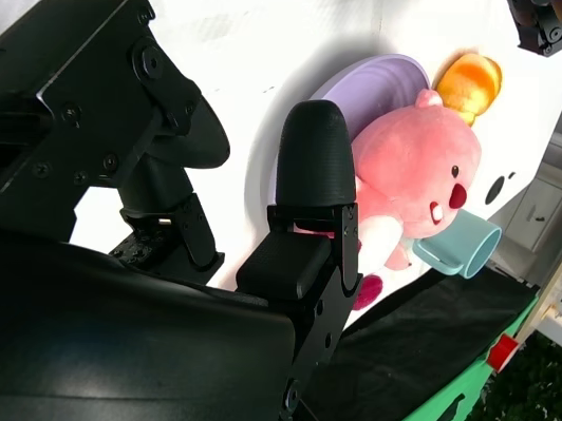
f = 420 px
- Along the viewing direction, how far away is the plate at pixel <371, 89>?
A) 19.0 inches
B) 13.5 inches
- B
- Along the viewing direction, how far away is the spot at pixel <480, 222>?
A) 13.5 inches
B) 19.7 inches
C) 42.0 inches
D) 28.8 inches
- B
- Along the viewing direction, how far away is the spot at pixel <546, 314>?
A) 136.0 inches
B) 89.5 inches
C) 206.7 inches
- B
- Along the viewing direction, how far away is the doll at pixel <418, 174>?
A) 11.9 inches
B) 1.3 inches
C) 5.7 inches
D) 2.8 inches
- A
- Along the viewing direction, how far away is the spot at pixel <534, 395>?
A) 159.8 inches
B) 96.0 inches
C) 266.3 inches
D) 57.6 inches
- A
